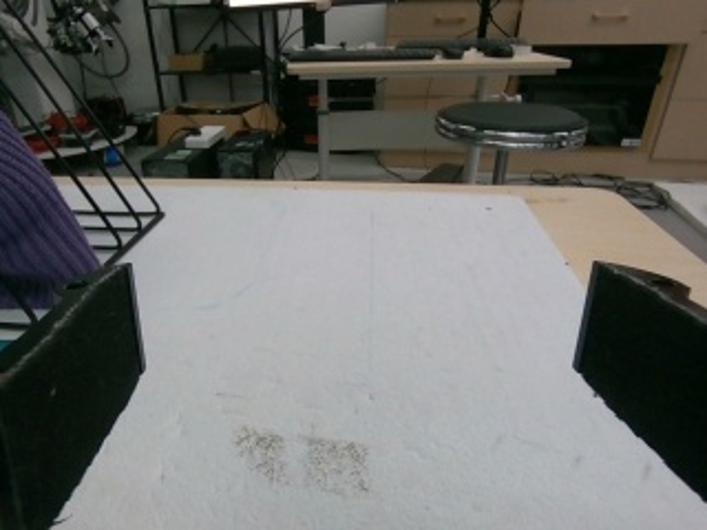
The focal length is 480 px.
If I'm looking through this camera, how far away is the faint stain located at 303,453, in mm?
Its depth is about 180 mm.
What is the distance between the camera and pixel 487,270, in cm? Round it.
About 31 cm.
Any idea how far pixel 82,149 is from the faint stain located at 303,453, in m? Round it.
2.87 m or so.
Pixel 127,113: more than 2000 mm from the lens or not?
yes
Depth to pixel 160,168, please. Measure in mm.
1539 mm, roughly.
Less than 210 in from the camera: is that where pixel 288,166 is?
yes
